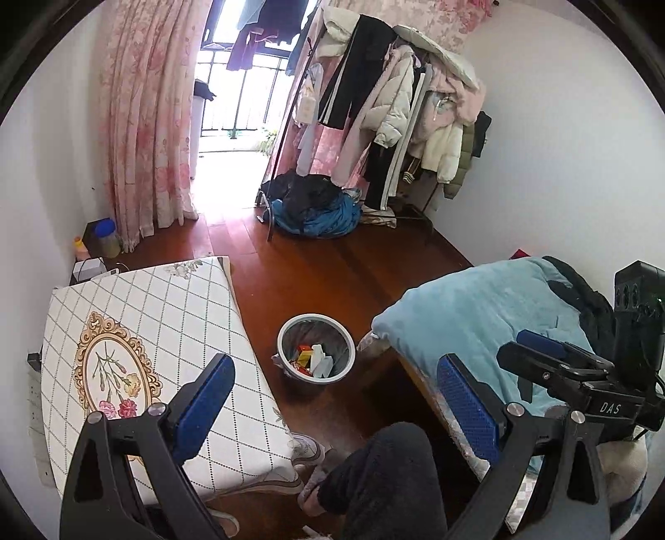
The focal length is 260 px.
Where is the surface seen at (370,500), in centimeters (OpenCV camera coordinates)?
(6.1, 38.2, 32.3)

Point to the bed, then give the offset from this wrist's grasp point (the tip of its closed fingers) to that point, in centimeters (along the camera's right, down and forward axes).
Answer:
[470,312], offset (37.3, 4.8, 50.6)

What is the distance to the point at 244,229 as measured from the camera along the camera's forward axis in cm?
146.7

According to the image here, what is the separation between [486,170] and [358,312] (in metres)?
1.459

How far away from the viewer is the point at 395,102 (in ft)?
3.354

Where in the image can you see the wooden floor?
(333,270)

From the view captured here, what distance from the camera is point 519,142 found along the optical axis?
1264 millimetres

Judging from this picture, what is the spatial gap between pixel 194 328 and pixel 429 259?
5.669ft

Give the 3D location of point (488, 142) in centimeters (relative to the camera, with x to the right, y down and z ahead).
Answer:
(115.5, -105.4, 146.5)

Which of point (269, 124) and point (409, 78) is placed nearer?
point (409, 78)

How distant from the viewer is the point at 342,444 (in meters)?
0.800

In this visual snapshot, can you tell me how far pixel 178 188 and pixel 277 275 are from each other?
771 mm

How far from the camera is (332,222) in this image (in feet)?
4.950

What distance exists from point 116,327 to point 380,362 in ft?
2.672

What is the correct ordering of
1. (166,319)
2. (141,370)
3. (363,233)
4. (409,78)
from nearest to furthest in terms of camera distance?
(141,370) < (166,319) < (409,78) < (363,233)

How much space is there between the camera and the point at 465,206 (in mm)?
1807

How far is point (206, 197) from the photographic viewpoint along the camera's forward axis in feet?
5.248

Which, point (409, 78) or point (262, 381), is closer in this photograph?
point (262, 381)

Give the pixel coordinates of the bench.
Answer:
(137,332)

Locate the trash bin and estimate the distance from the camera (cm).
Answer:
(316, 352), 89.7 cm

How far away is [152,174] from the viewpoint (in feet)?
3.302

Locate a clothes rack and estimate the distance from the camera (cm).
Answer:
(399, 116), 105.8 cm
